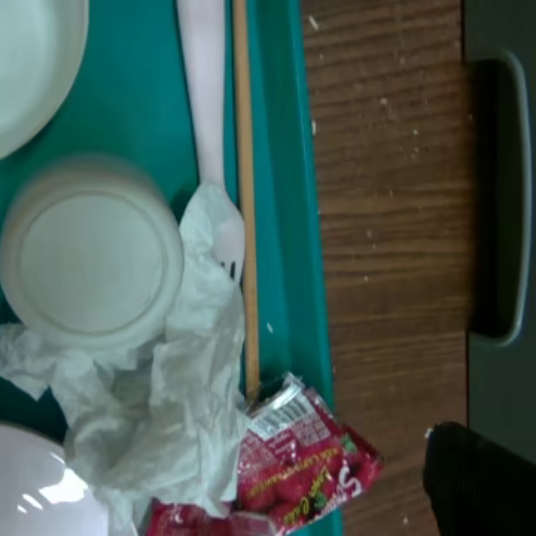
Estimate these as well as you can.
<question>What is the distance that the fingertips are from the white fork at 207,24?</question>
<answer>approximately 185 mm</answer>
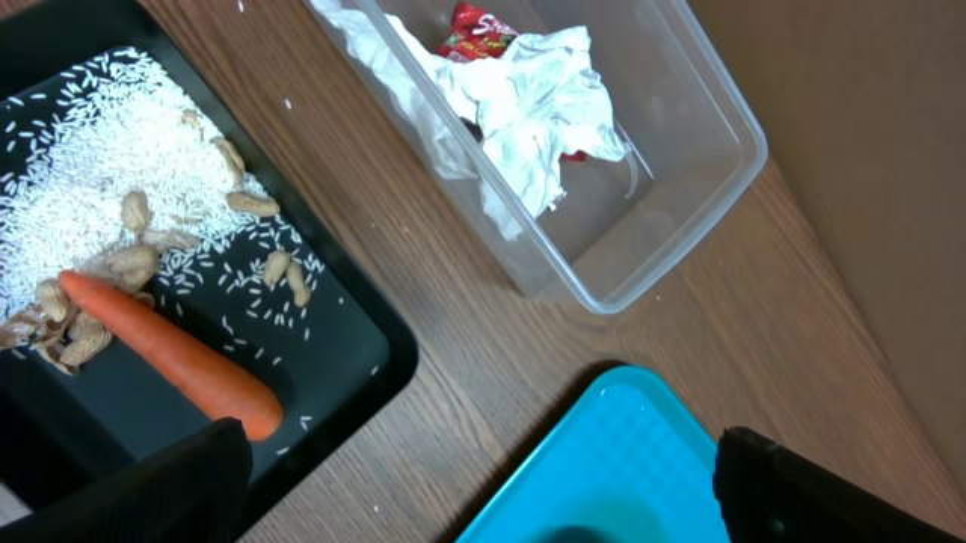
<question>What is the distance that the fingertips are from the black tray at 92,421?</question>
<answer>approximately 276 mm</answer>
